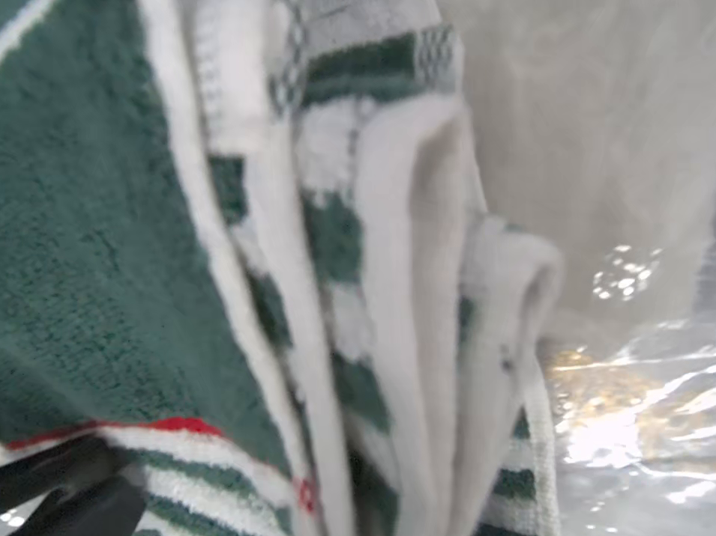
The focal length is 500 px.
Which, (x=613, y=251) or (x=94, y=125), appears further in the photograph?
(x=613, y=251)

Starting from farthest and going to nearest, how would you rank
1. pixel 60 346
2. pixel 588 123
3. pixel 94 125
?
pixel 588 123
pixel 60 346
pixel 94 125

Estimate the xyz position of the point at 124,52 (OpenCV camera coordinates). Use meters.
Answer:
(-0.030, -0.026, 0.068)

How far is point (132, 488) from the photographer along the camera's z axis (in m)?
0.145

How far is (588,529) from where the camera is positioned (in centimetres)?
15.8

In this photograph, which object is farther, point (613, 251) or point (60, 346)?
point (613, 251)

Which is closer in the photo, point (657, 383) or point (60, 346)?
point (60, 346)

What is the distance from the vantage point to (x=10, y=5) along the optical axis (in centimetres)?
7.4

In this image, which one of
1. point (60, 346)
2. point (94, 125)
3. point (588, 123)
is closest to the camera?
point (94, 125)

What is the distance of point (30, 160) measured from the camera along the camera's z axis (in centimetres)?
8.6

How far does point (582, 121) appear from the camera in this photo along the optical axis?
138 millimetres

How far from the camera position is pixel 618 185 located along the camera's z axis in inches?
5.44

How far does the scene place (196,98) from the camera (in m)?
0.065

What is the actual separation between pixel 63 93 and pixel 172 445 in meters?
0.090

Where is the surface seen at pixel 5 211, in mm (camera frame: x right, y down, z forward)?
(-63, -9, 94)

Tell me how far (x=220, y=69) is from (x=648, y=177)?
119 millimetres

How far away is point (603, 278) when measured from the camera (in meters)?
0.144

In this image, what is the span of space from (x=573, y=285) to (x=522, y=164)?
3.6cm

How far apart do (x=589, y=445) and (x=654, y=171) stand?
0.259ft

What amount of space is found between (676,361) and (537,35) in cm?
9.4

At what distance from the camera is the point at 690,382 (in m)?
0.140

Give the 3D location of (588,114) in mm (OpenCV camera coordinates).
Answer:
(63, -38, 137)

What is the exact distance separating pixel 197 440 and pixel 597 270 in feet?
0.391
